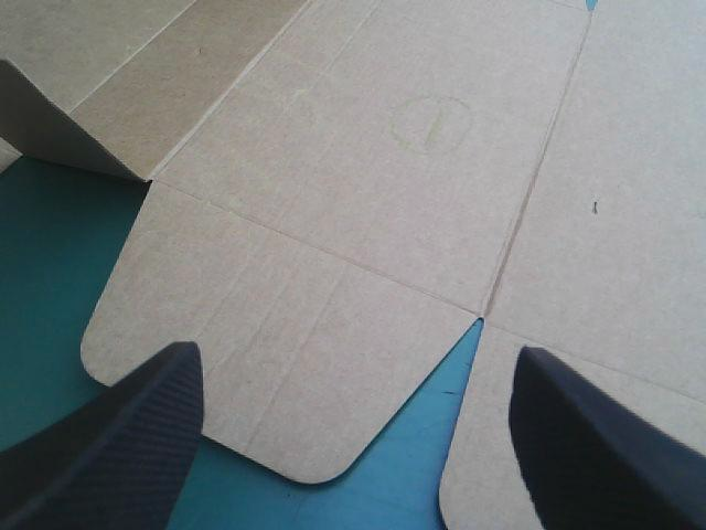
nearer the camera? point column 363, row 378 or point column 384, row 135

point column 363, row 378

nearer the camera? point column 602, row 403 or point column 301, row 188

point column 602, row 403

nearer the camera? point column 314, row 233 or point column 356, row 99

point column 314, row 233

Find the distance between point column 266, row 67 and the camera. Answer in mm.

359 mm

How distant is point column 301, row 188 from point column 314, row 233? Answer in mm.

32 mm

